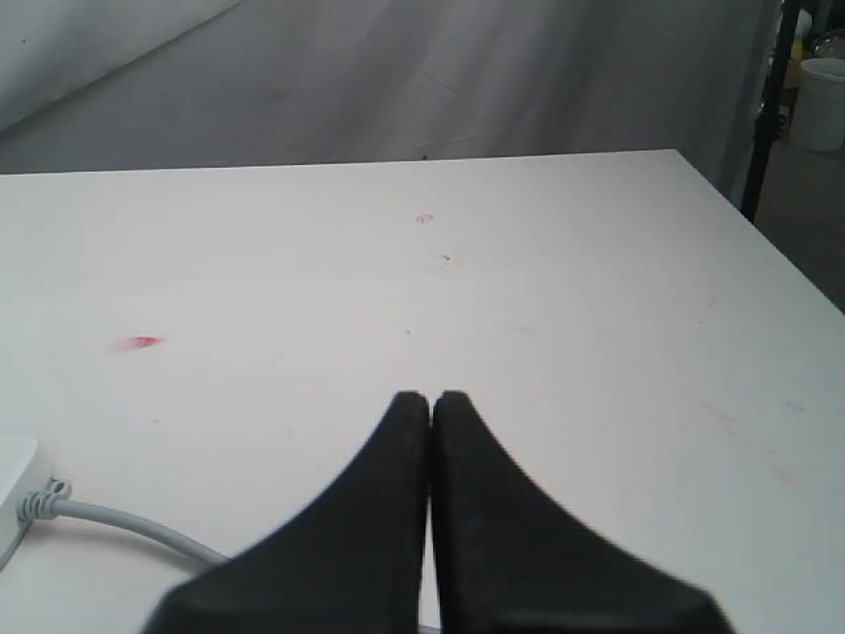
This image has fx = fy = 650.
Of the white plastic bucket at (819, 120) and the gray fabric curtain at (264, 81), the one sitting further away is the white plastic bucket.
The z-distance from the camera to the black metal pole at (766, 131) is 92.4 cm.
